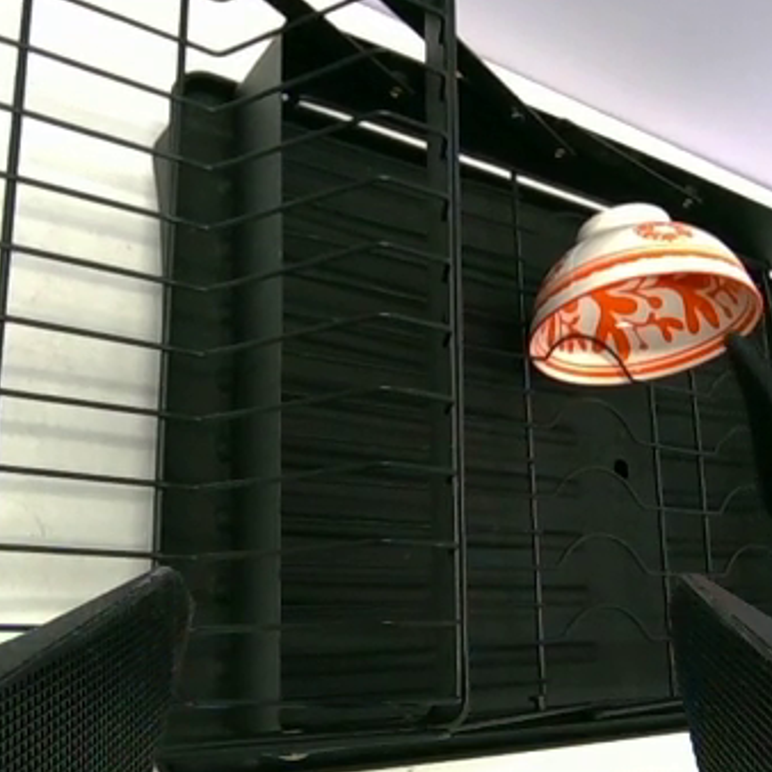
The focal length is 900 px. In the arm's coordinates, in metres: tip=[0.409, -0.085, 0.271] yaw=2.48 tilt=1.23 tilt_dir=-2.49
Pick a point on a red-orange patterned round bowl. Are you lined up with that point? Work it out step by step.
Red-orange patterned round bowl: at (649, 295)
Going straight down, the gripper lands at: (60, 660)
Gap right in the picture ≈ 0.255 m
Gap up in the picture ≈ 0.203 m
Picture right, in the arm's axes = (cos(yaw), sin(yaw)) = (cos(2.48), sin(2.48)) = (-0.789, 0.614)
Picture up, in the arm's axes = (-sin(yaw), cos(yaw)) = (-0.614, -0.789)
Move = gap right * picture right + gap up * picture up = 0.255 * (-0.789, 0.614) + 0.203 * (-0.614, -0.789) = (-0.326, -0.004) m
Goal = tip + move = (0.409, -0.085) + (-0.326, -0.004) = (0.083, -0.089) m
Length of the move = sqrt((-0.326)^2 + (-0.004)^2) = 0.326 m
Lined up (within 0.02 m)? 0.326 >= 0.02, so no
